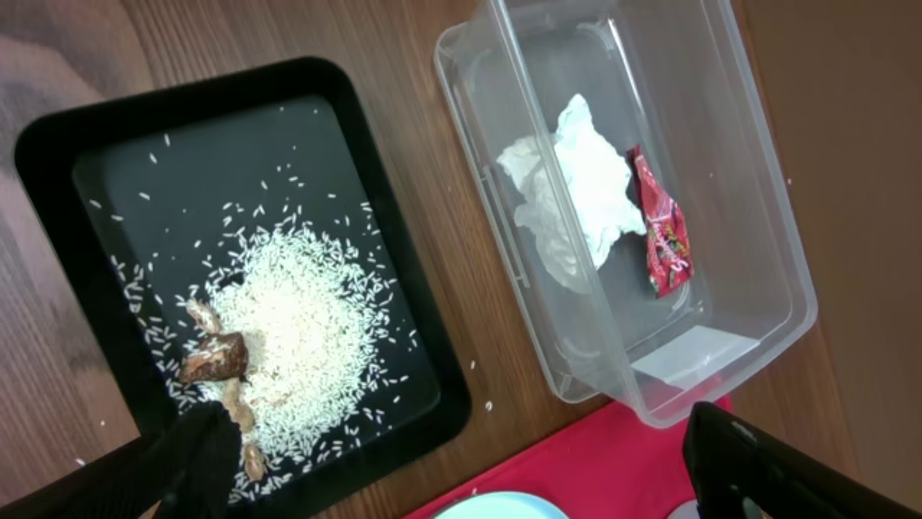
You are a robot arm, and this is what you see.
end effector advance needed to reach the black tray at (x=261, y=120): 25.9 centimetres.
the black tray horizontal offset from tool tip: 13.8 centimetres left.
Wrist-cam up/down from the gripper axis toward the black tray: Up.
